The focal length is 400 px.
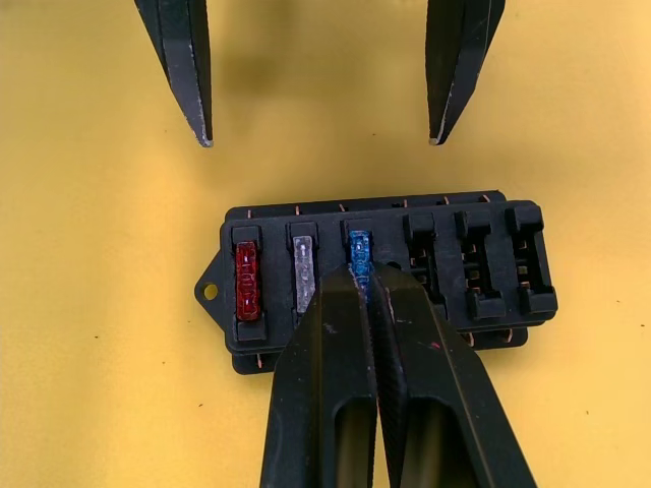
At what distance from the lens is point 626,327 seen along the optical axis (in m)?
0.141

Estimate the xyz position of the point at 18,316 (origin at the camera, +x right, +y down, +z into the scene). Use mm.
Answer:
(-99, 23, 127)

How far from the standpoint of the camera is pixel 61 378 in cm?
12.5

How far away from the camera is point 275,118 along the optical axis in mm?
148

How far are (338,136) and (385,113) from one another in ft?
0.067

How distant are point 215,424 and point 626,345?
144 millimetres

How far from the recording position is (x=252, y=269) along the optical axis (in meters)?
0.110

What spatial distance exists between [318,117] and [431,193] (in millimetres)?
51

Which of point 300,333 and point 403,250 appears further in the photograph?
point 403,250

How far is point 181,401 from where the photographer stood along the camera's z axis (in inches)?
4.99

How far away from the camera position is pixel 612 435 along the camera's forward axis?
0.438ft

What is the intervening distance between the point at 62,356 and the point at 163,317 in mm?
33

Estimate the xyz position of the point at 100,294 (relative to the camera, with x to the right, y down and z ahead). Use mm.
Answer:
(-74, 17, 131)

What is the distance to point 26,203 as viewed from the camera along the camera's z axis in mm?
134

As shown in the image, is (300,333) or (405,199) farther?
(405,199)

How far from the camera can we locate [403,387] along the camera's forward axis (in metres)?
0.060
